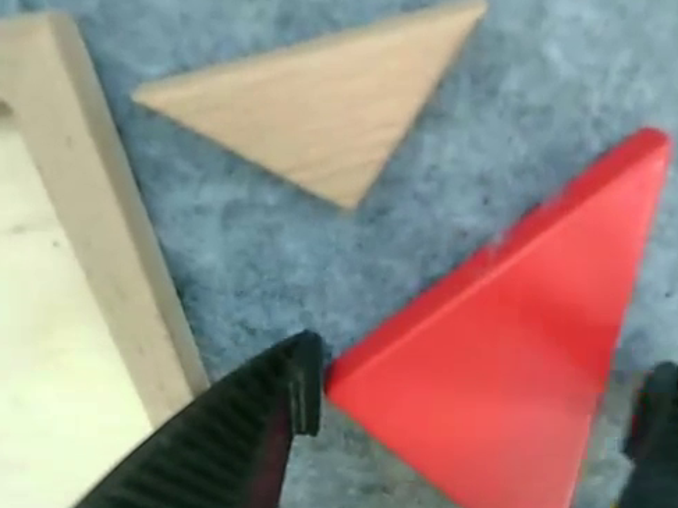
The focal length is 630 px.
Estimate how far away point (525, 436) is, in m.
0.113
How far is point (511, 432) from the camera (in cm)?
11.3
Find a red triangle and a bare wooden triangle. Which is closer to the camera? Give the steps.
Red triangle: pixel (510, 363), depth: about 10.6 cm
Bare wooden triangle: pixel (322, 112), depth: about 8.4 cm
Comparison: 8.4 < 10.6
Closer: bare wooden triangle
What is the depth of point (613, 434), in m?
0.122
